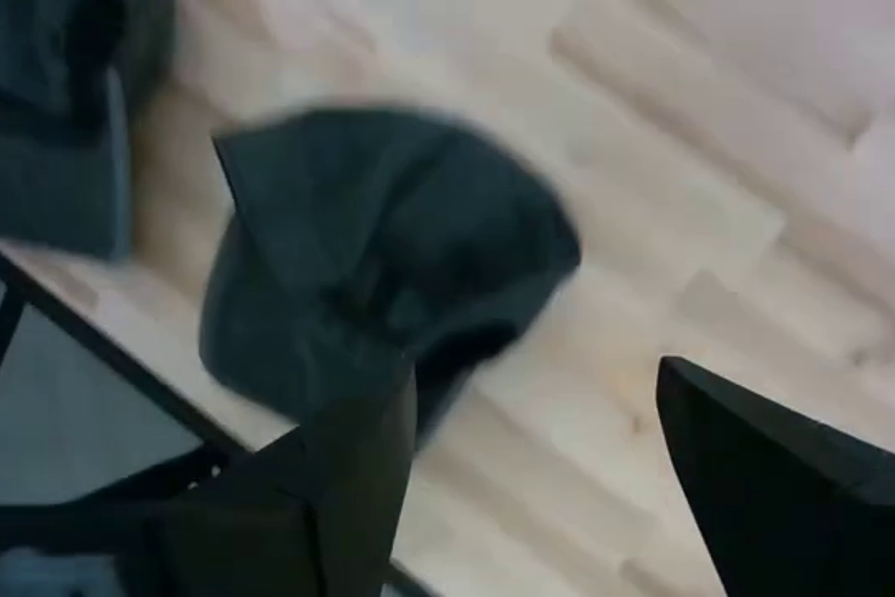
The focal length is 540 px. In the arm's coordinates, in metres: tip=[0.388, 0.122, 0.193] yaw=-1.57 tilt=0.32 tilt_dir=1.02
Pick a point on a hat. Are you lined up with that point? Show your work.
Hat: pixel (401, 247)
Where the gripper would land: (613, 263)
Gap right in the image ≈ -0.113 m
Gap up in the image ≈ 0.007 m
Image right, in the arm's axes = (cos(yaw), sin(yaw)) = (cos(-1.57), sin(-1.57)) = (0.001, -1.000)
Image up, in the arm's axes = (-sin(yaw), cos(yaw)) = (1.000, 0.001)
Move = gap right * image right + gap up * image up = -0.113 * (0.001, -1.000) + 0.007 * (1.000, 0.001) = (0.007, 0.113) m
Target = tip + move = (0.388, 0.122) + (0.007, 0.113) = (0.395, 0.235) m
Length of the move = sqrt(0.007^2 + 0.113^2) = 0.113 m
Lined up (within 0.02 m)? 0.113 >= 0.02, so no
